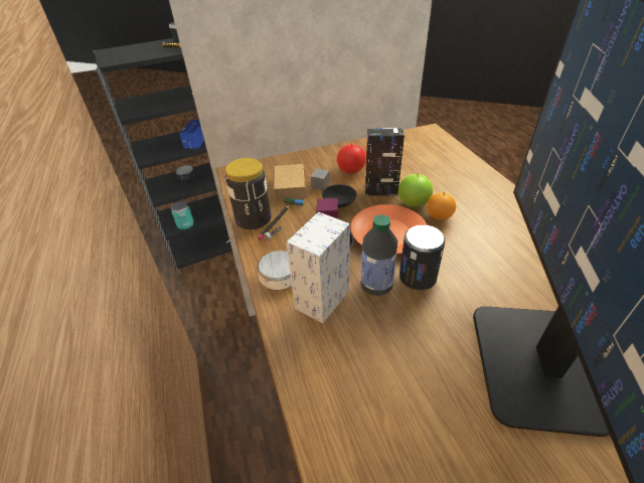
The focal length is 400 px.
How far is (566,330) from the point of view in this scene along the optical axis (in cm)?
57.2

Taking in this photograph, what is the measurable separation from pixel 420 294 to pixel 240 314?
3.979 ft

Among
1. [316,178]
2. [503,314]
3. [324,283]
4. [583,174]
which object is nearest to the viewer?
[583,174]

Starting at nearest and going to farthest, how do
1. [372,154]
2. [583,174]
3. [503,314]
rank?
[583,174]
[503,314]
[372,154]

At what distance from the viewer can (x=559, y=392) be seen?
61.0 centimetres

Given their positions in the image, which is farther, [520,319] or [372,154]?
[372,154]

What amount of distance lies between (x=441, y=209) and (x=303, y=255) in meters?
0.407

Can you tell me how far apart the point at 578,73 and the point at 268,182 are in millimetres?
735

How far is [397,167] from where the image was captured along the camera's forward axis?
3.174 ft

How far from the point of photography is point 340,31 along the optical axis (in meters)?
1.166

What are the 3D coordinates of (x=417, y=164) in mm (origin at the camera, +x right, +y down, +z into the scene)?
(268, -217, 1131)

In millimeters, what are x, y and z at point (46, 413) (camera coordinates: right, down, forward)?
(-315, 196, 460)

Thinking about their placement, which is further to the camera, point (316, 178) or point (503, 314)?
point (316, 178)

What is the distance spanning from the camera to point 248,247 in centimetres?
89.8

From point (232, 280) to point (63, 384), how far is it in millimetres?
1479

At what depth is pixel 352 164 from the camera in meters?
1.061

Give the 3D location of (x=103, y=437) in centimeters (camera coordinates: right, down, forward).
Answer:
(-32.2, 28.8, 59.1)

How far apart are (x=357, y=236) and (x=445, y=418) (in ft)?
1.344

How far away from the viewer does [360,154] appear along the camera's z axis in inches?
41.80

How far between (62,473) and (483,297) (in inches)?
27.41

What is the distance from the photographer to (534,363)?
2.124ft

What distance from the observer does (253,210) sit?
0.901 metres

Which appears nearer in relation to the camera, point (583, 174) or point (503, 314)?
point (583, 174)
